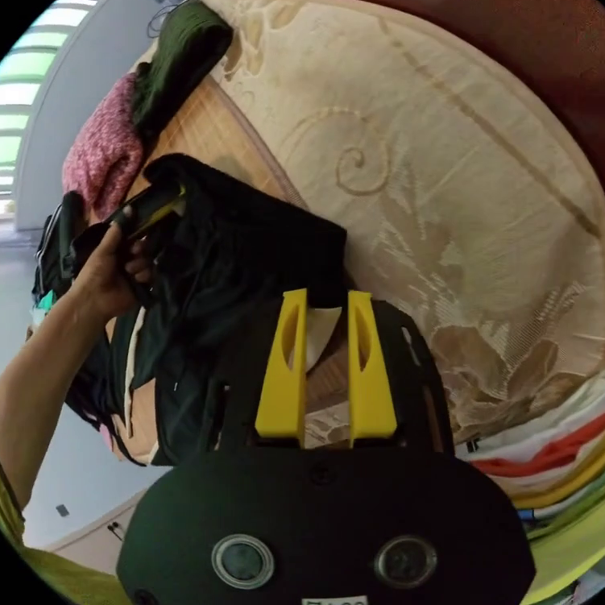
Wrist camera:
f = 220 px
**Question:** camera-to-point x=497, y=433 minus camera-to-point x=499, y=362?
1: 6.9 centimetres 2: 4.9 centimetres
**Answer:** 1: 6.9 centimetres

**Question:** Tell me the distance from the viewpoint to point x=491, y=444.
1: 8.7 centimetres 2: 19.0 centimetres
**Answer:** 2: 19.0 centimetres

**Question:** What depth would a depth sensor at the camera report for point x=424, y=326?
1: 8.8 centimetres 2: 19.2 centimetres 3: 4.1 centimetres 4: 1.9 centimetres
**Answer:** 2: 19.2 centimetres

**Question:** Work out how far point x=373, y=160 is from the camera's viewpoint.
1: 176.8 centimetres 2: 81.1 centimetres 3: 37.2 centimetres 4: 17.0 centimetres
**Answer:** 4: 17.0 centimetres

